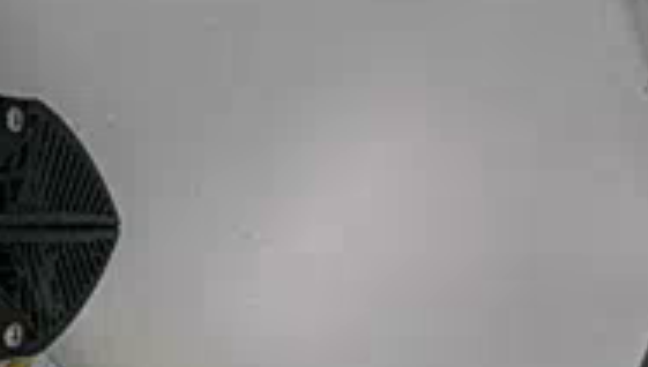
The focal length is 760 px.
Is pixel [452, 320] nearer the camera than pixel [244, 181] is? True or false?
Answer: False
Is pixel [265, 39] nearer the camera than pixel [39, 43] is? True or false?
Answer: False
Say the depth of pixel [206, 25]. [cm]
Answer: Depth: 25.5 centimetres.
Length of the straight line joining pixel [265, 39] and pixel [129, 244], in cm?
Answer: Estimated: 8.8 centimetres.
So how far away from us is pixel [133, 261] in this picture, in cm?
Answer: It's about 23.8 centimetres away.
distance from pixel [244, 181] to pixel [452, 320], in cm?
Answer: It's about 14.1 centimetres.
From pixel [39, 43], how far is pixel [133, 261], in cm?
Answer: 7.1 centimetres
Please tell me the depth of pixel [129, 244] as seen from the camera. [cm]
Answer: That's 23.7 centimetres.
